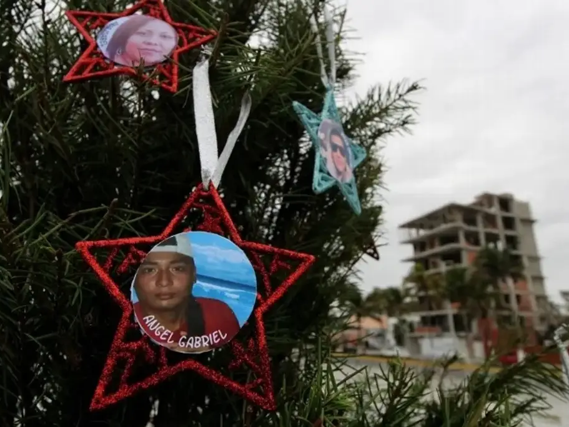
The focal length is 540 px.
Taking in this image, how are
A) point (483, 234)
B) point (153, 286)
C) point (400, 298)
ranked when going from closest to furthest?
point (153, 286), point (400, 298), point (483, 234)

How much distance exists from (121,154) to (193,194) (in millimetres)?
90

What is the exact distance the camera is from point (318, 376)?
360 mm

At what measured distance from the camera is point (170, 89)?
389 mm

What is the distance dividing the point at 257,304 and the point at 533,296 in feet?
77.6

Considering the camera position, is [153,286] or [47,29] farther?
[47,29]

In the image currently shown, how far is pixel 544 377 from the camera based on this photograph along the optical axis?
0.44m

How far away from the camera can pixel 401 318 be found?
18580mm

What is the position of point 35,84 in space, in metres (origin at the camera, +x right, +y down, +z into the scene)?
(-0.18, -0.09, 0.39)

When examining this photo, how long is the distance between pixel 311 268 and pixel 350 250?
3.8 inches

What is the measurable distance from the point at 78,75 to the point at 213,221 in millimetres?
151

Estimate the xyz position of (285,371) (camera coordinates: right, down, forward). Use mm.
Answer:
(1, 128, 440)

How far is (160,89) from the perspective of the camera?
43 cm

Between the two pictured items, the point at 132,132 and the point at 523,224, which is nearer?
the point at 132,132

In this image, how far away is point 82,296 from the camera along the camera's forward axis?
1.21 ft

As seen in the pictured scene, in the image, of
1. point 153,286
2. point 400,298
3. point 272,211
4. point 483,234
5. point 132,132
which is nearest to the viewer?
point 153,286

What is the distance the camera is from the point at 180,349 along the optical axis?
1.07 ft

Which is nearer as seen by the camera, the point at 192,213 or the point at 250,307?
the point at 250,307

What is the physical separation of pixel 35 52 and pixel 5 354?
0.81 ft

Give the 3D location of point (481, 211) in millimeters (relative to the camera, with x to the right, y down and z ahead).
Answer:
(8336, -79, 23039)

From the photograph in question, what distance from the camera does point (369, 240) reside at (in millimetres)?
610

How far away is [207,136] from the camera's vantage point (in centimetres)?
39

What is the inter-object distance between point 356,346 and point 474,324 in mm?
21096
